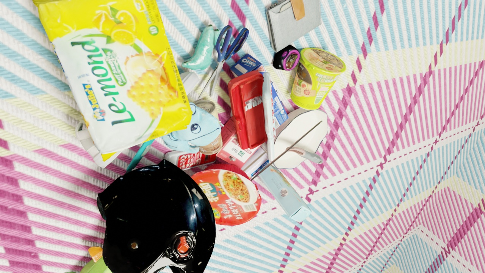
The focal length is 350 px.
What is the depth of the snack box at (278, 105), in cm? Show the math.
Edge pixels: (240, 59), (286, 120)
Physical size: about 17.6 cm
Size in pixels = sqrt((286 - 240)^2 + (120 - 59)^2) = 76 px
Distance from the camera = focal length * physical size / size in pixels = 350 * 17.6 / 76 = 81.1 cm
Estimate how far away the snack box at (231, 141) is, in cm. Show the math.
Edge pixels: (231, 117), (241, 168)
Physical size: about 12.6 cm
Size in pixels = sqrt((241 - 231)^2 + (168 - 117)^2) = 52 px
Distance from the camera = focal length * physical size / size in pixels = 350 * 12.6 / 52 = 84.8 cm
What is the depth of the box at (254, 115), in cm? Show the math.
Edge pixels: (261, 74), (269, 161)
Physical size: about 18.3 cm
Size in pixels = sqrt((269 - 261)^2 + (161 - 74)^2) = 87 px
Distance from the camera = focal length * physical size / size in pixels = 350 * 18.3 / 87 = 73.6 cm
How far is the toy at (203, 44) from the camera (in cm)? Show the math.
Edge pixels: (217, 29), (192, 70)
Physical size: about 9.1 cm
Size in pixels = sqrt((217 - 192)^2 + (70 - 29)^2) = 48 px
Distance from the camera = focal length * physical size / size in pixels = 350 * 9.1 / 48 = 66.4 cm
